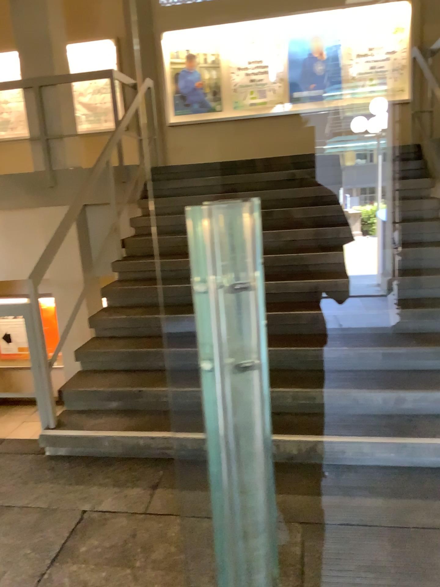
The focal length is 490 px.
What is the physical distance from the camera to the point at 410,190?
4.46m

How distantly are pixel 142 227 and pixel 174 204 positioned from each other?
0.39m

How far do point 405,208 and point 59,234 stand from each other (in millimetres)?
2898

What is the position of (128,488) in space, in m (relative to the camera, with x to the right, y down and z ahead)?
(-0.49, 1.08, 2.61)

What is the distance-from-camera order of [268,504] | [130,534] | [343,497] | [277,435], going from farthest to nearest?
1. [277,435]
2. [343,497]
3. [130,534]
4. [268,504]

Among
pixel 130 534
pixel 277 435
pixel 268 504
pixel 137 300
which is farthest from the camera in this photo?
pixel 137 300

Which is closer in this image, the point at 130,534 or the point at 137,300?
the point at 130,534

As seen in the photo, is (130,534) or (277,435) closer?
(130,534)

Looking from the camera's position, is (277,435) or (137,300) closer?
(277,435)

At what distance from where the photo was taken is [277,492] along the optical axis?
2408 mm

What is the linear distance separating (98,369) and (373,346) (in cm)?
189

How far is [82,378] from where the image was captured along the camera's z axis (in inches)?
131

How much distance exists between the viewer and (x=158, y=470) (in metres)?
2.76

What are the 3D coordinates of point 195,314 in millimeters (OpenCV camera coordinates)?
(-60, 67, 1209)

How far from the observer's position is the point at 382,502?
2355mm

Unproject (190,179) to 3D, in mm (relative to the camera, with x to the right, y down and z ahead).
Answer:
(-291, -1094, 4918)

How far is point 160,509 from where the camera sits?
94.8 inches

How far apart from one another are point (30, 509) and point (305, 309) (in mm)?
1826

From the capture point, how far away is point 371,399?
9.47ft

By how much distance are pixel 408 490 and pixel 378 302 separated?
4.55ft

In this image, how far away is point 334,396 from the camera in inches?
115

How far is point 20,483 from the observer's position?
2703mm

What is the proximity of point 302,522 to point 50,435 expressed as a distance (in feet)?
5.07
